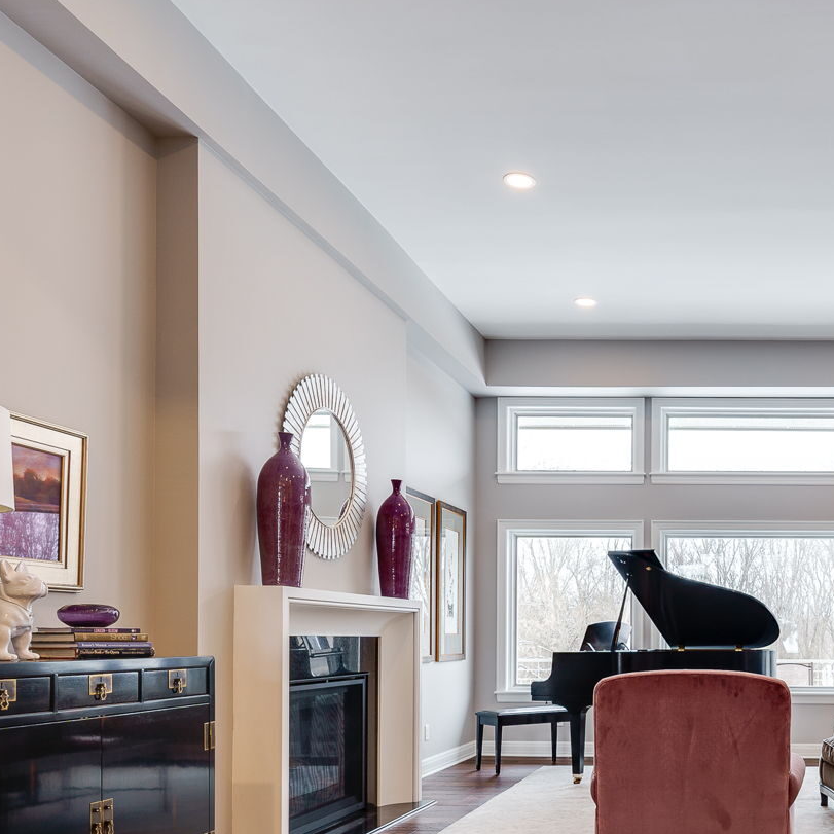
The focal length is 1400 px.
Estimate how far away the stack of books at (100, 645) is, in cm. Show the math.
Endpoints: (30, 645), (153, 645)
Actual size ≈ 35.4 cm
Size in pixels = 153 - 30 = 123 px
Distance = focal length × actual size / size in pixels = 1400 × 35.4 / 123 = 402.9 cm
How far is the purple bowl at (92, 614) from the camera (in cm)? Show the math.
Endpoints: (56, 616), (120, 616)
Actual size ≈ 18.9 cm
Size in pixels = 120 - 56 = 64 px
Distance = focal length × actual size / size in pixels = 1400 × 18.9 / 64 = 413.4 cm
